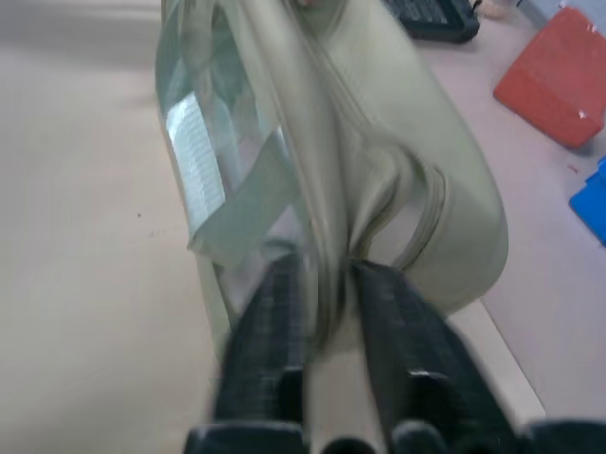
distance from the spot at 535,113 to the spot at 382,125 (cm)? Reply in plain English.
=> The straight-line distance between the spot at 535,113 and the spot at 382,125 is 40.5 centimetres.
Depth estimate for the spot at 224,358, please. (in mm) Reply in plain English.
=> The z-distance from the camera to the spot at 224,358 is 67 millimetres.
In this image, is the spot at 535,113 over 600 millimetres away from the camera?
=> Nope.
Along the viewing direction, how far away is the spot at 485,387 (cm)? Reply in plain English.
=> The depth of the spot at 485,387 is 6.3 centimetres.
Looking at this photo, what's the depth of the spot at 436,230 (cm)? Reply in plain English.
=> Measured from the camera, the spot at 436,230 is 10.3 centimetres away.
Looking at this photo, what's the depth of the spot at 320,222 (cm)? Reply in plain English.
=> The estimated depth of the spot at 320,222 from the camera is 9.4 centimetres.
